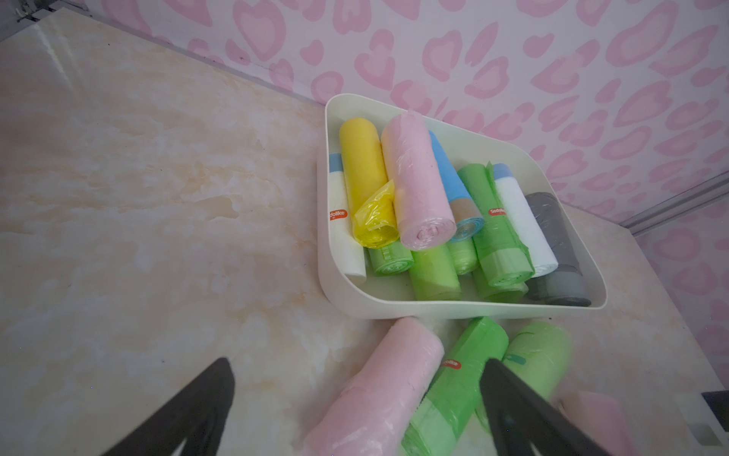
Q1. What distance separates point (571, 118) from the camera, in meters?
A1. approximately 0.44 meters

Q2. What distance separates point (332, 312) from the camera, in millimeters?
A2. approximately 259 millimeters

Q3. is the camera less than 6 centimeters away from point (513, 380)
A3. nope

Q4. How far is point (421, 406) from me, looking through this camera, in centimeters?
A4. approximately 21 centimeters

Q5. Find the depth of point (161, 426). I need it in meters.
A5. approximately 0.06 meters

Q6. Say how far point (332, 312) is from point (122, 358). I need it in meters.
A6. approximately 0.17 meters

